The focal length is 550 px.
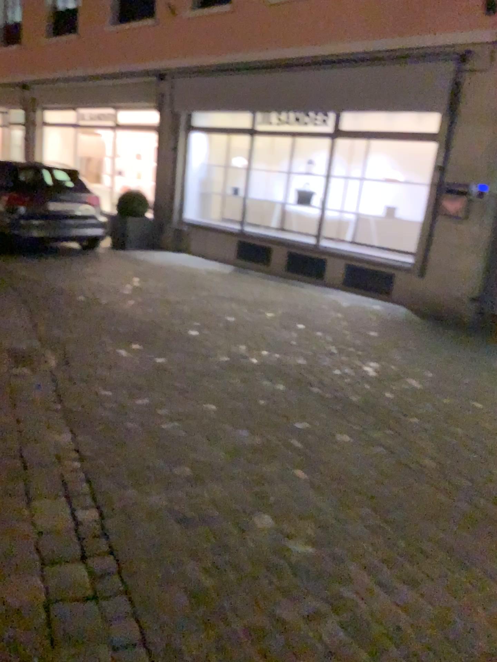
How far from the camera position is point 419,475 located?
9.26 ft

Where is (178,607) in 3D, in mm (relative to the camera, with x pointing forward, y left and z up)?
(1838, 228, -941)

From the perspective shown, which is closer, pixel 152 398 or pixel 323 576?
pixel 323 576

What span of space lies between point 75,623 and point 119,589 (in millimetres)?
194

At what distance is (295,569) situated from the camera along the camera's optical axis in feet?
6.74

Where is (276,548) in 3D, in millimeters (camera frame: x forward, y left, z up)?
(2166, -115, -877)

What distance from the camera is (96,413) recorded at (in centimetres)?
325

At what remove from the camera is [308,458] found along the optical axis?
293 cm

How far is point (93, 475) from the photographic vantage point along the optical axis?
2570mm

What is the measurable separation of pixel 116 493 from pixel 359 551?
1060 mm

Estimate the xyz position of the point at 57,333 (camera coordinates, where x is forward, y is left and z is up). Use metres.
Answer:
(4.70, 1.61, -0.08)

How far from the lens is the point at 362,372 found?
14.4ft

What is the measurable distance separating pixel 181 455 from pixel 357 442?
1019mm

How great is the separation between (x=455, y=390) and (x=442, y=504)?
175 cm

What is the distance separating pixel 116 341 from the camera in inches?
183

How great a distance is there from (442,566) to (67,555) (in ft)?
4.62

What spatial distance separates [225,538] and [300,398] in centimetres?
165

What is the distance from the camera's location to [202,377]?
4.00 m

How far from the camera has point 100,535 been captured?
2.16m
